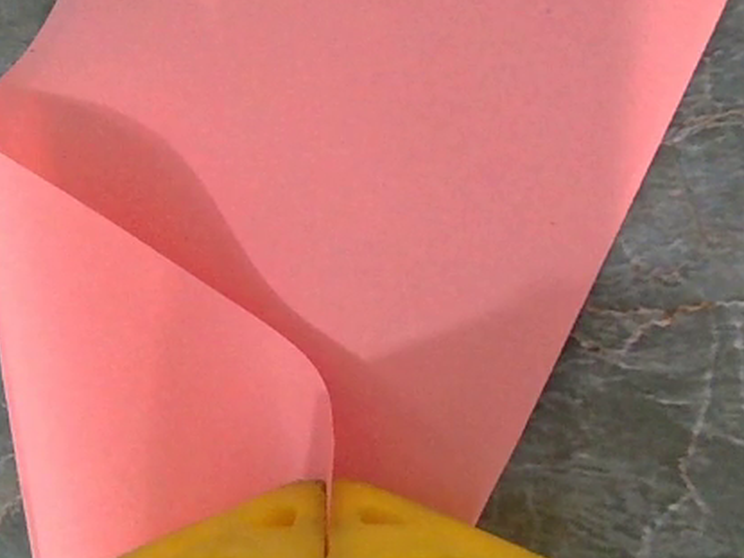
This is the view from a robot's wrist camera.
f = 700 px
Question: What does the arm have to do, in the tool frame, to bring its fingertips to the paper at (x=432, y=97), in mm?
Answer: The hand-frame displacement from the fingertips to the paper at (x=432, y=97) is 14 millimeters to the right, 49 millimeters up and 28 millimeters forward.

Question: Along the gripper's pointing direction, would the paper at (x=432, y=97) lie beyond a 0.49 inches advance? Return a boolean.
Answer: True

